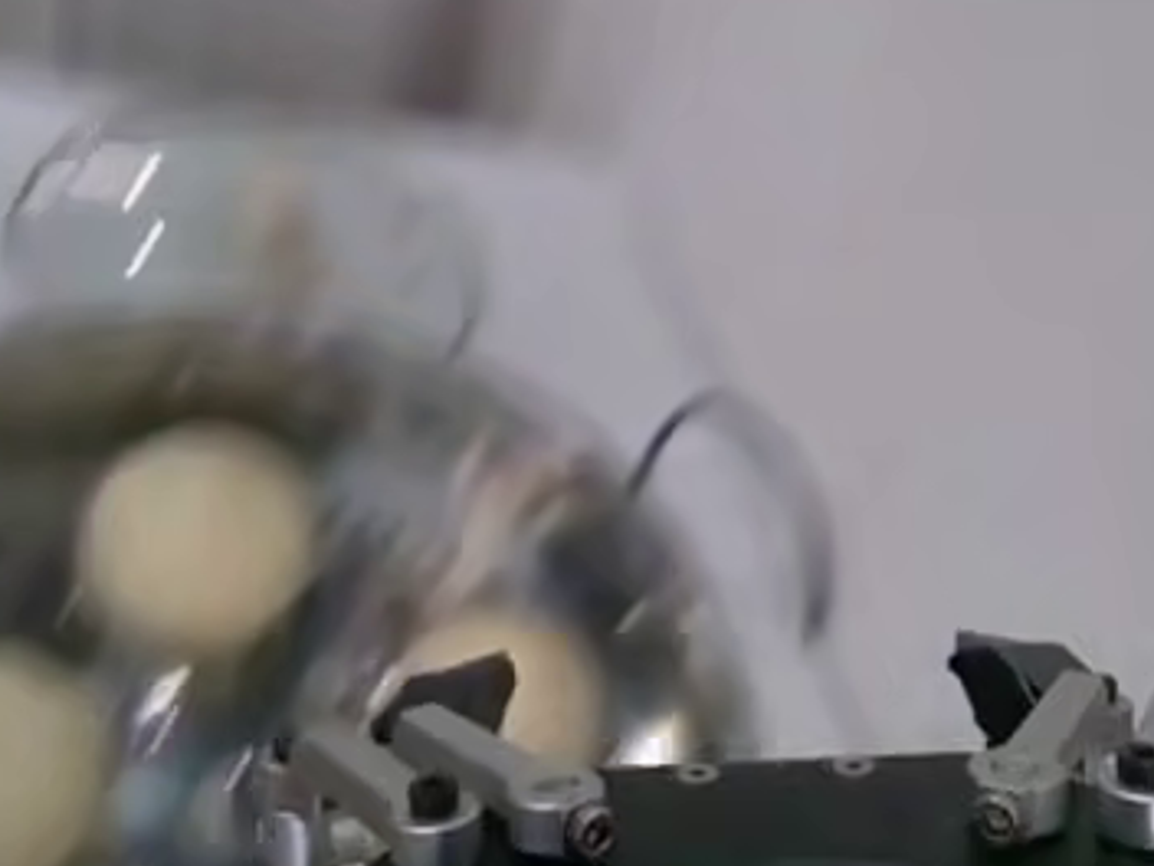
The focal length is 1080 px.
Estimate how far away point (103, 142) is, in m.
0.701
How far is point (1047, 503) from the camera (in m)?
0.516
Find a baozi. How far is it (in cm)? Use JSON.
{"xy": [195, 533], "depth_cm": 36.4}
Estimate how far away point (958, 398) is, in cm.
57.0
